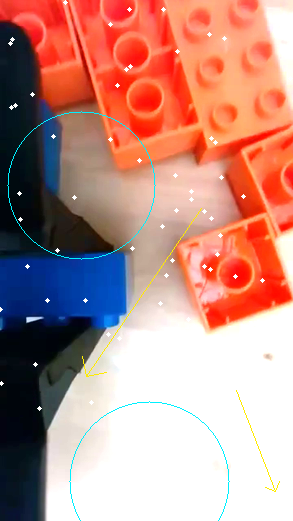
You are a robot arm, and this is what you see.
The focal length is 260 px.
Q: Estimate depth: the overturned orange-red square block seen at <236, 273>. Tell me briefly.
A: Depth: 0.094 meters.
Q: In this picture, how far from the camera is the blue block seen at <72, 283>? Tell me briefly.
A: 0.081 meters, roughly.
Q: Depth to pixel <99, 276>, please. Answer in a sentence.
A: The depth is 0.081 meters.
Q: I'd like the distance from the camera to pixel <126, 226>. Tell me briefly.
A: About 0.106 meters.
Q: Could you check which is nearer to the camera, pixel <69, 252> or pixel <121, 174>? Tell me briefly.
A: Looks like pixel <69, 252>.
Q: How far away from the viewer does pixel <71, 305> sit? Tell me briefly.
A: Approximately 0.081 meters.
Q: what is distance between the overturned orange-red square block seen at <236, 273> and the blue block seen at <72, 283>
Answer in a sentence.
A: That's roughly 0.056 meters.
